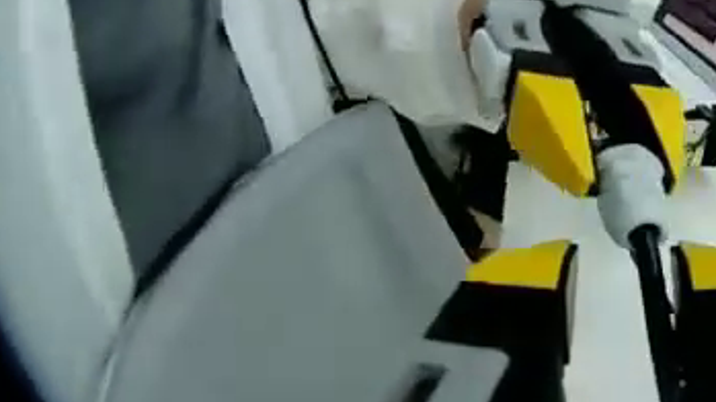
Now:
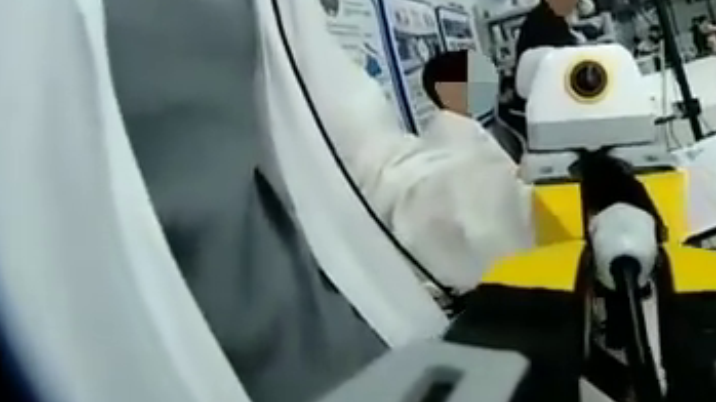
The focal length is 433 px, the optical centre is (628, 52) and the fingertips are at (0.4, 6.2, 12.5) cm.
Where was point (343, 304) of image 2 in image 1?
[231, 64]
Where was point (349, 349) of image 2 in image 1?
[223, 115]
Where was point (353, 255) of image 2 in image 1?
[261, 17]
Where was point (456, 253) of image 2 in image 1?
[367, 55]
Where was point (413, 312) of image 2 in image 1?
[302, 102]
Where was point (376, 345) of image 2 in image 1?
[252, 118]
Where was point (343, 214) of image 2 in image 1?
out of view
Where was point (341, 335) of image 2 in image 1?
[218, 97]
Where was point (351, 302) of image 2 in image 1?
[240, 64]
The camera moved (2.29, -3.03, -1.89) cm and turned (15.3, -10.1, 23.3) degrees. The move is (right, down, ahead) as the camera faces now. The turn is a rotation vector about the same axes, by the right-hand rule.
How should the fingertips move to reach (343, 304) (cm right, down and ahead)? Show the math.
Match in image 1: (231, 64)
Lens distortion: too large to triangulate
Depth by eye ≈ 20.2 cm
Right of the camera ≈ -18.7 cm
Down from the camera ≈ 16.6 cm
Offset = (right, down, depth) - fingertips = (-18.7, 16.6, 20.2) - (0.4, 6.2, 12.5) = (-19.1, 10.4, 7.7) cm
Would closing now pinch that exact spot? no
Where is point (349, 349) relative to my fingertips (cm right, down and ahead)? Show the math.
Match in image 1: (223, 115)
Lens distortion: too large to triangulate
Depth by eye ≈ 18.0 cm
Right of the camera ≈ -17.5 cm
Down from the camera ≈ 18.7 cm
Offset = (right, down, depth) - fingertips = (-17.5, 18.7, 18.0) - (0.4, 6.2, 12.5) = (-17.9, 12.5, 5.5) cm
Would closing now pinch that exact spot? no
